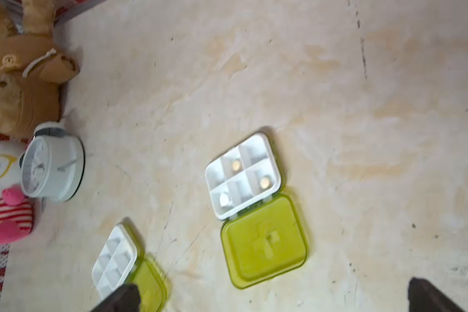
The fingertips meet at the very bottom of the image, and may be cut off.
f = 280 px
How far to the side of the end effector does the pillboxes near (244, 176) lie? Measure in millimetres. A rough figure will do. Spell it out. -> Left: thirty-one millimetres
